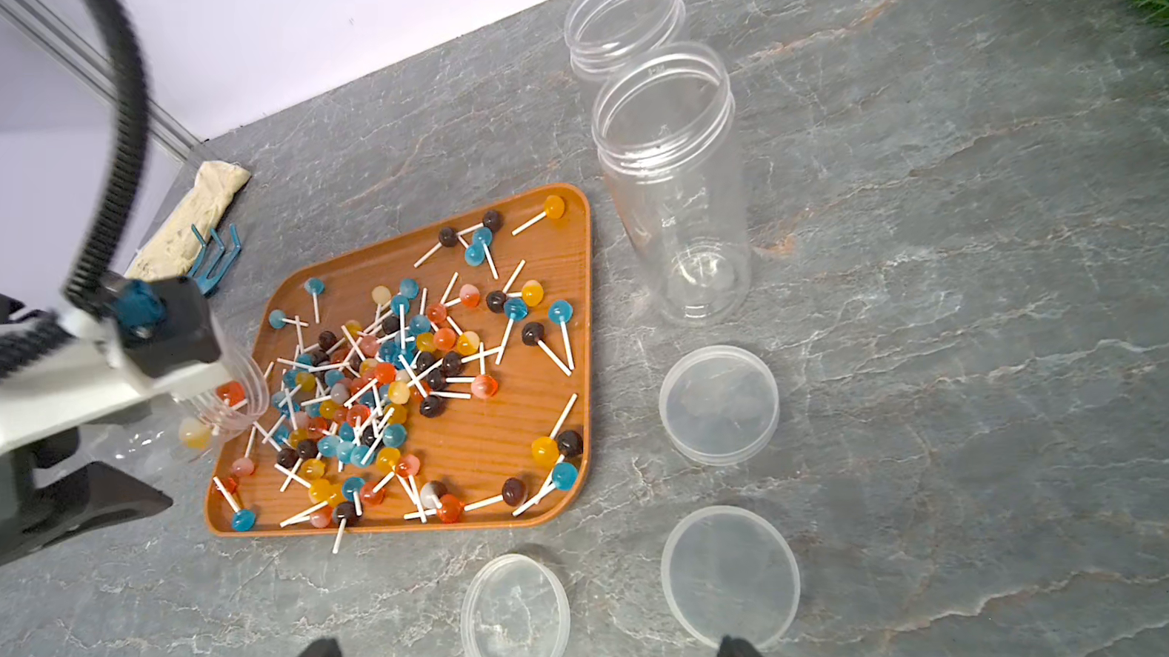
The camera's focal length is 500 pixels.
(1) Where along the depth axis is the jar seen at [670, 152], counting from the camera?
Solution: About 18.2 centimetres.
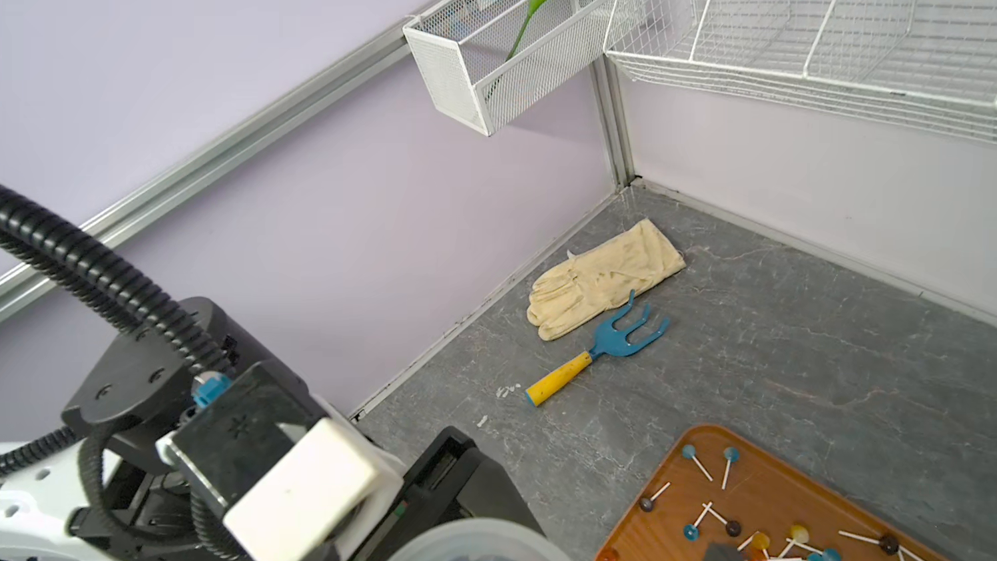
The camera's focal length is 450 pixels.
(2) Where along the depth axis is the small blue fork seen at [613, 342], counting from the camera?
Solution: About 62.9 centimetres.
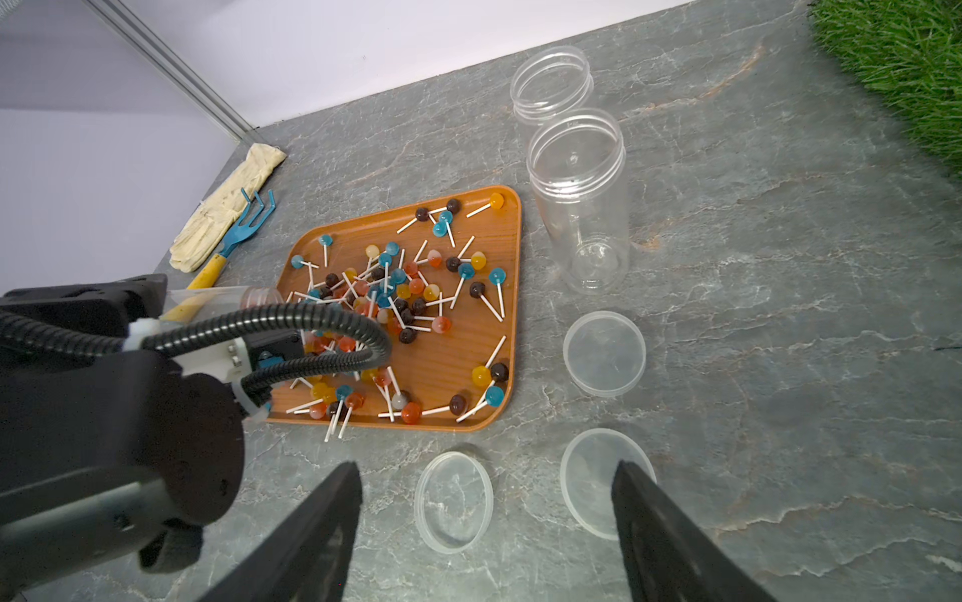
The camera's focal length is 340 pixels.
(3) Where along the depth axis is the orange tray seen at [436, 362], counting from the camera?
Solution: About 29.1 centimetres.
